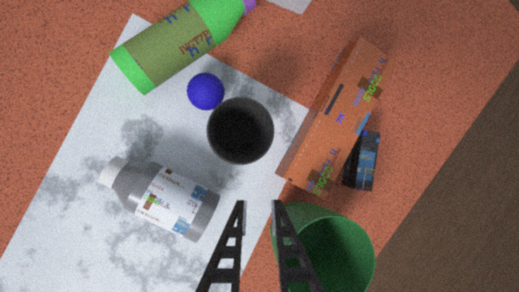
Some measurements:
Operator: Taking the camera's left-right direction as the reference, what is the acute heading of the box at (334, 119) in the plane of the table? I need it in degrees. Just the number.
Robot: 60
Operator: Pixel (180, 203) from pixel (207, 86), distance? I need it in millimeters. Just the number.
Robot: 117
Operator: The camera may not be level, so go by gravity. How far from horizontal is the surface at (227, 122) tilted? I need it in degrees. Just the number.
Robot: 0
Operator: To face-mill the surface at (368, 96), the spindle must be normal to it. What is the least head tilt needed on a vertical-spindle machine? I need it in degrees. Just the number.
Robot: 0
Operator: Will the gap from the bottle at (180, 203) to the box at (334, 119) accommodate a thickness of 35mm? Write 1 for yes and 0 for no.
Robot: 1
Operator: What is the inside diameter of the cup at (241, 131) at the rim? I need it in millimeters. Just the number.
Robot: 55
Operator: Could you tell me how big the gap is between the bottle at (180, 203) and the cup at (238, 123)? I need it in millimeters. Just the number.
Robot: 40
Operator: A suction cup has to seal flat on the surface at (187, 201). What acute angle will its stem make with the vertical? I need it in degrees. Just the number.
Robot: 27
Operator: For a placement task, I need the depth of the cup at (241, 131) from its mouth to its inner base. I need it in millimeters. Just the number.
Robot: 76
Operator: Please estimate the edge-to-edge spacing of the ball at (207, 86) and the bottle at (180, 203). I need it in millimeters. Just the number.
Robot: 69
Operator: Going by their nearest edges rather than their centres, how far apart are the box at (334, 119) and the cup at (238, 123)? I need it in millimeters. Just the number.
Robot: 39
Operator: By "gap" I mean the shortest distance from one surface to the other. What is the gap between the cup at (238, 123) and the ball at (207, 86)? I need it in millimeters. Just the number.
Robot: 9
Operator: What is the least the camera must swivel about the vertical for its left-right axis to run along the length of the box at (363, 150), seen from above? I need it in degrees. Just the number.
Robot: 81
